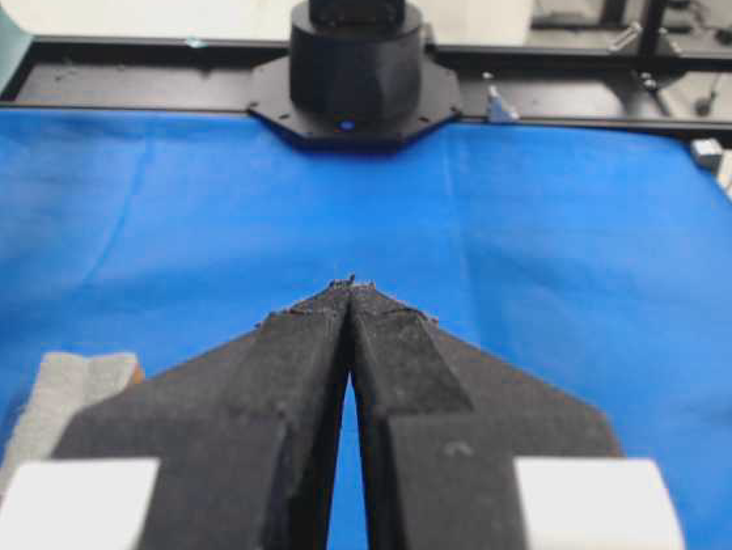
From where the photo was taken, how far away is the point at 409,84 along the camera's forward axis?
769mm

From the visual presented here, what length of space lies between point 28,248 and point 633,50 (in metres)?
0.66

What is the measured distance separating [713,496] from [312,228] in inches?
22.25

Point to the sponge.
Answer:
[60, 403]

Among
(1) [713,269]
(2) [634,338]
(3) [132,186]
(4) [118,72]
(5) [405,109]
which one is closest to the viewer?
(2) [634,338]

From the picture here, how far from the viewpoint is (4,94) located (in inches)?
32.32

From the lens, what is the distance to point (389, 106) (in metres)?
0.76

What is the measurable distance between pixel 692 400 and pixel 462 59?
0.84 metres

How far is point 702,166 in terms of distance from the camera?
0.75m

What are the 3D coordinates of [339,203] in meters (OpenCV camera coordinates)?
(-0.021, -0.058, 0.678)

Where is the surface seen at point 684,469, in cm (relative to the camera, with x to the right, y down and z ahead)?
(3.7, 2.3, 9.7)

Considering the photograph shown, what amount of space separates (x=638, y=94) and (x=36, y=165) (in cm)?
59.1

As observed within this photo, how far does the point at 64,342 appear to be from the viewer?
122 mm

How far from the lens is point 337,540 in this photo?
41.7 cm

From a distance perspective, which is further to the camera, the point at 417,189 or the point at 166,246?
the point at 417,189

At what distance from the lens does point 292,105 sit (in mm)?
780

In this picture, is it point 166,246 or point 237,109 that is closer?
point 166,246

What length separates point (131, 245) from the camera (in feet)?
2.03
